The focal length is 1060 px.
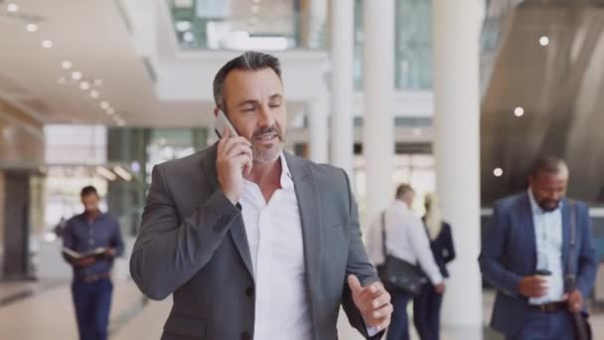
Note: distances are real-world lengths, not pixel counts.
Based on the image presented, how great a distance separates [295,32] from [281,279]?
74.0 feet

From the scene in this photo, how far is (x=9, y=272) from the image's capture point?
28.5 metres

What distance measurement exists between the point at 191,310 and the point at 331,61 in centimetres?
2162

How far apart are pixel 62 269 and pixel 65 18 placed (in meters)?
13.6

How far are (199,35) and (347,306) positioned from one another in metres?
22.4

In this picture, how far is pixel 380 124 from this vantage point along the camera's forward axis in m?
18.1

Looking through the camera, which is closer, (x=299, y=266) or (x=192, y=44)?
(x=299, y=266)

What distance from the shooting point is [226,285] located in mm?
2617

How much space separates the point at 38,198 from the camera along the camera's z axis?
98.2 feet

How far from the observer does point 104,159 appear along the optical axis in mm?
32875

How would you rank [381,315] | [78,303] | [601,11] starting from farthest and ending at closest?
[601,11], [78,303], [381,315]

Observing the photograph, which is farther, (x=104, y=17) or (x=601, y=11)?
(x=104, y=17)

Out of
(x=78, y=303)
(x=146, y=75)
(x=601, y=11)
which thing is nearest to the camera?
(x=78, y=303)

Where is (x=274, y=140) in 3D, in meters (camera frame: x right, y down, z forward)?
(-0.07, -0.07, 2.59)

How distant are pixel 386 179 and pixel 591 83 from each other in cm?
620

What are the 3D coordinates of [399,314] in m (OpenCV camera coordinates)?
(0.93, 1.38, 10.11)

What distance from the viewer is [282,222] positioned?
2.70 metres

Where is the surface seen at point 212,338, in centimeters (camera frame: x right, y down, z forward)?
(-22, 42, 263)

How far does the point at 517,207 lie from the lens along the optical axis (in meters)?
5.57

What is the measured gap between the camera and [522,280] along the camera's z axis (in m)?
5.30

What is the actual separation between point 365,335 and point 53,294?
20.8 meters

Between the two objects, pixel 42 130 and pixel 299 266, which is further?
pixel 42 130

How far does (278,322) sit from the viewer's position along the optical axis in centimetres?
264
